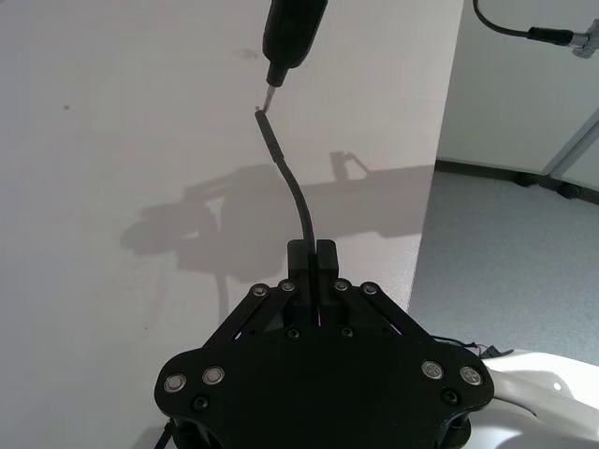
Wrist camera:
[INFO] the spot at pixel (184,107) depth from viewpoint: 0.334m
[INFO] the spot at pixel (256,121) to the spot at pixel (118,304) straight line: 0.188m
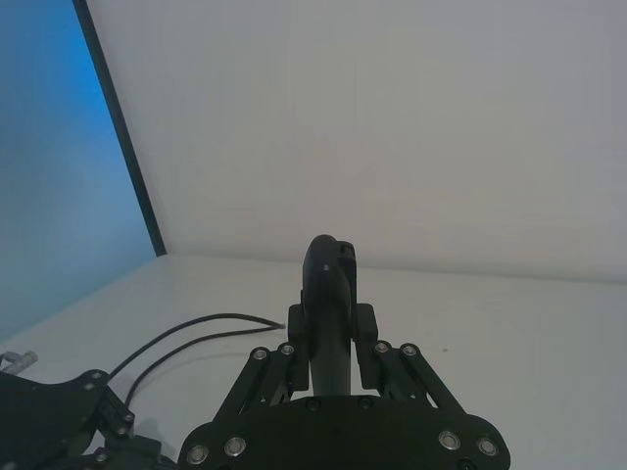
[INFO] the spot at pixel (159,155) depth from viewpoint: 0.804m
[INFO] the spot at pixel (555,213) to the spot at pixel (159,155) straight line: 0.733m
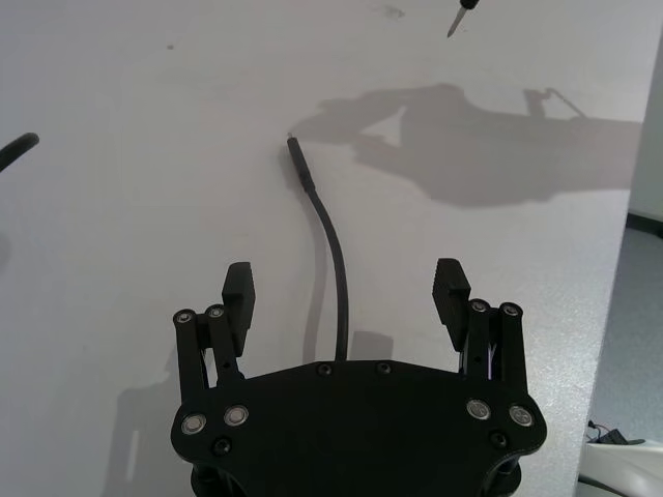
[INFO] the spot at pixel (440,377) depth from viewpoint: 0.116m
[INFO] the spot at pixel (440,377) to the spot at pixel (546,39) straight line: 0.319m
